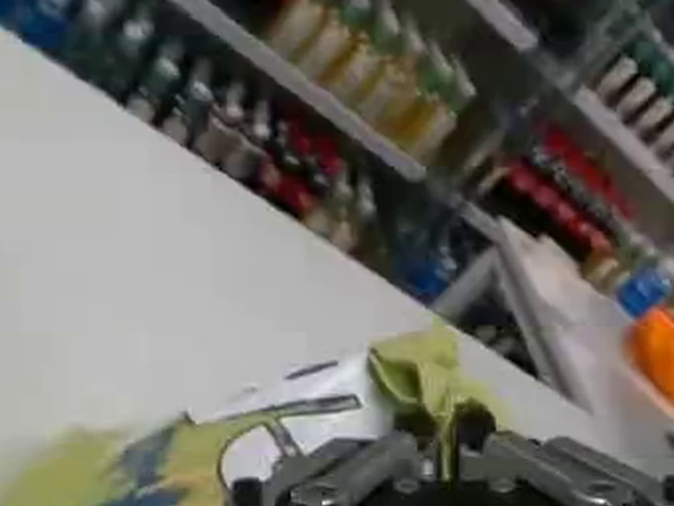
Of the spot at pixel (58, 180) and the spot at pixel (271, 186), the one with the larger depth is the spot at pixel (271, 186).
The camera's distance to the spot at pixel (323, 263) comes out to 2.1 ft.
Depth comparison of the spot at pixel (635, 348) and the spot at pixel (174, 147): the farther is the spot at pixel (635, 348).
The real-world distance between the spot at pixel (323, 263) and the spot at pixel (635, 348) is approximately 2.9 ft.
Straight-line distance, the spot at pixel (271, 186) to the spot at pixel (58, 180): 3.1 ft.
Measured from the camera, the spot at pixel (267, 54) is 4.1 ft away.
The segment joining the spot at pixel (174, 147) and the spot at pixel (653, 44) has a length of 3.9 ft.
